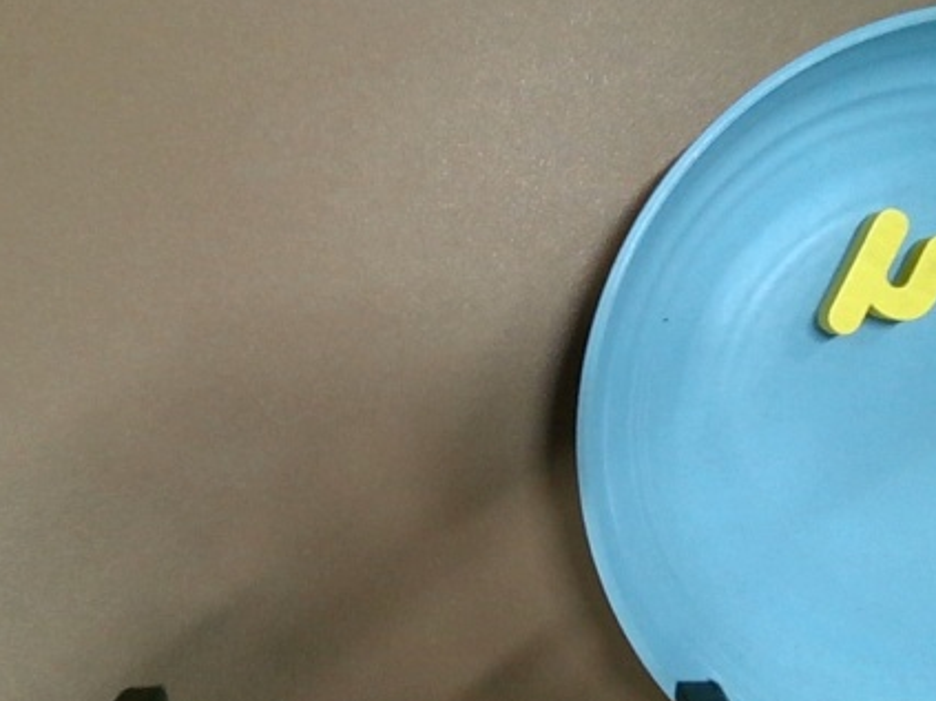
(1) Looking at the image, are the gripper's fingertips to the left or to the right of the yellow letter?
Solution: left
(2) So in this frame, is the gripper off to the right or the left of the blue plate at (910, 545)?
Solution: left
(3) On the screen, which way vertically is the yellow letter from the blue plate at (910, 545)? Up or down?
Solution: up
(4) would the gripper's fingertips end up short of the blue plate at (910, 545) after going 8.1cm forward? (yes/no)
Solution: no
